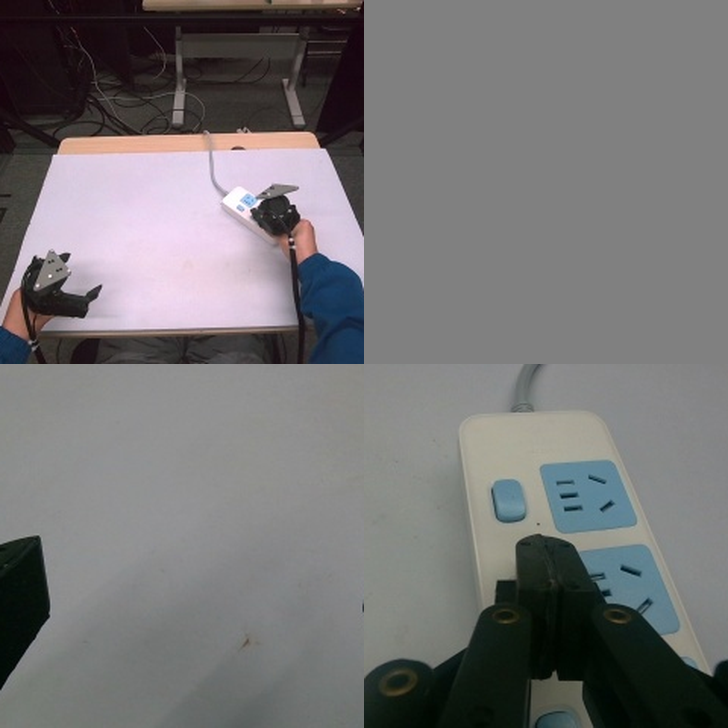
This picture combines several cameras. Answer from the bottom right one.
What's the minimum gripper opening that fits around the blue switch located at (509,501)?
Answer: ~0.012 meters
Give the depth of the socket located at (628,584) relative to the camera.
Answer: ~0.117 meters
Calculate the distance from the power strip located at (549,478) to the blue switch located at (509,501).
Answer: ~0.022 meters
